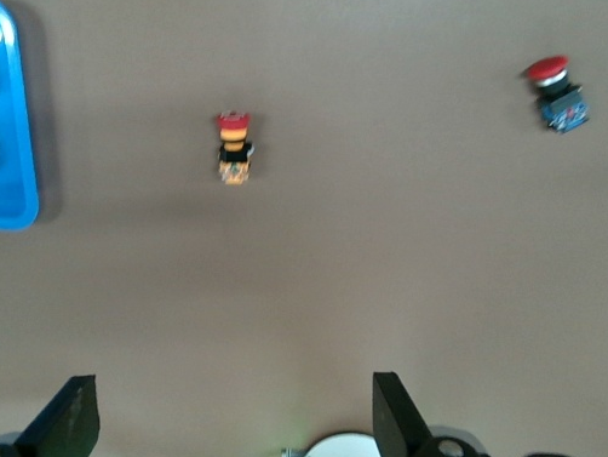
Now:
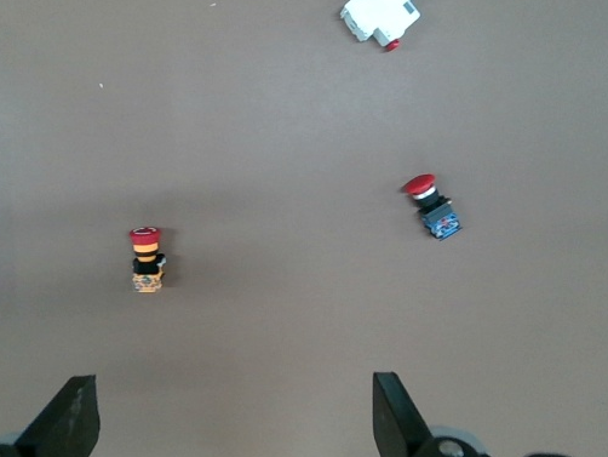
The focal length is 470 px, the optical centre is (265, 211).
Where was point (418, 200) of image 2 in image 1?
[542, 87]
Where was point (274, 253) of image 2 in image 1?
[371, 144]
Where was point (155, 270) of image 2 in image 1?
[244, 159]
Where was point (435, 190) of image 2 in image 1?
[565, 75]
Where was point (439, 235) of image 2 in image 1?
[560, 128]
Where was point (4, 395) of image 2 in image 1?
[84, 285]
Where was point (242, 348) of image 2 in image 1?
[330, 244]
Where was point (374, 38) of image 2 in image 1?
out of view
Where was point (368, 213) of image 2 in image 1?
[481, 101]
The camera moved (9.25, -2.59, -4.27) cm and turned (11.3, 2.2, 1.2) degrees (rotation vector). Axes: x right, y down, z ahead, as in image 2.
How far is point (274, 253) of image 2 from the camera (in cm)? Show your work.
Same point in image 1: (371, 144)
Lens distortion: small
Without the rotation = (371, 144) rotated by (-11.3, -2.2, -1.2) degrees = (351, 235)
Shift in x = 351 - 274 = 77 px
Pixels from centre = 351 - 265 = 86 px
Depth = (focal length * move right - pixels from centre * move ahead) / shift = (470 * 9.25 - 86 * (-4.27)) / 77 = (4347.5 - (-367.22)) / 77 = 4714.72 / 77 = 61.2 cm
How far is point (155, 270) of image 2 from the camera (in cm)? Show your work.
Same point in image 1: (244, 159)
Lens distortion: small
Without the rotation = (244, 159) rotated by (-11.3, -2.2, -1.2) degrees = (226, 253)
Shift in x = 226 - 155 = 71 px
Pixels from centre = 226 - 265 = -39 px
Depth = (focal length * move right - pixels from centre * move ahead) / shift = (470 * 9.25 - (-39) * (-4.27)) / 71 = (4347.5 - 166.53) / 71 = 4180.97 / 71 = 58.9 cm
